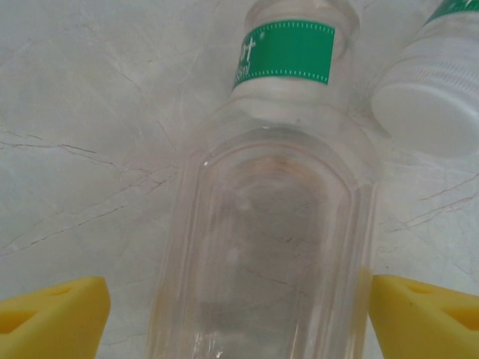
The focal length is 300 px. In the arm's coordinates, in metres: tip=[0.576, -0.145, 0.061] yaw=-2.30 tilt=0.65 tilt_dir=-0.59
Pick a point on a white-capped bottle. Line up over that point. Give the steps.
White-capped bottle: pixel (430, 104)
Spot straight below the gripper: (245, 277)
Offset right in the picture ≈ 0.058 m
Offset up in the picture ≈ 0.055 m
Picture right, in the arm's axes = (cos(yaw), sin(yaw)) = (cos(-2.30), sin(-2.30)) = (-0.666, -0.746)
Picture up, in the arm's axes = (-sin(yaw), cos(yaw)) = (0.746, -0.666)
Move = offset right × picture right + offset up × picture up = 0.058 × (-0.666, -0.746) + 0.055 × (0.746, -0.666) = (0.002, -0.080) m
Goal = tip + move = (0.576, -0.145) + (0.002, -0.080) = (0.578, -0.225) m
Distance to move = √(0.002² + (-0.080)²) = 0.080 m
Lined up already (within 0.02 m)? 0.080 ≥ 0.02, so no
